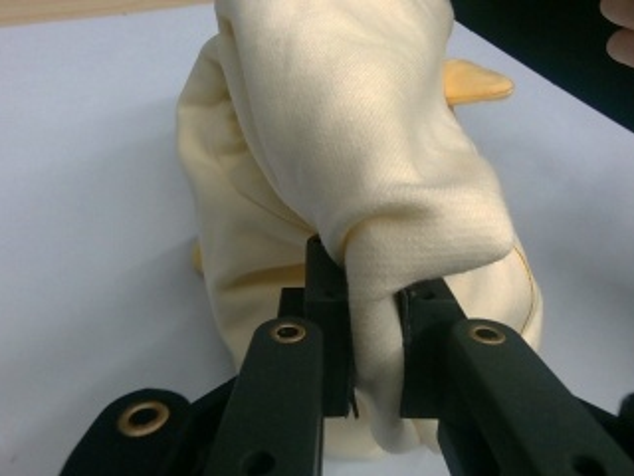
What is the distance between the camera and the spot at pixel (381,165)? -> 8.0 centimetres.
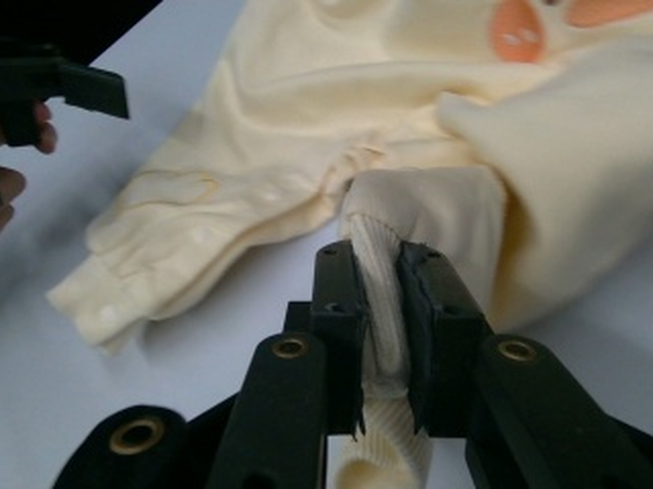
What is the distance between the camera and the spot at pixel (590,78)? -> 12.8 centimetres.
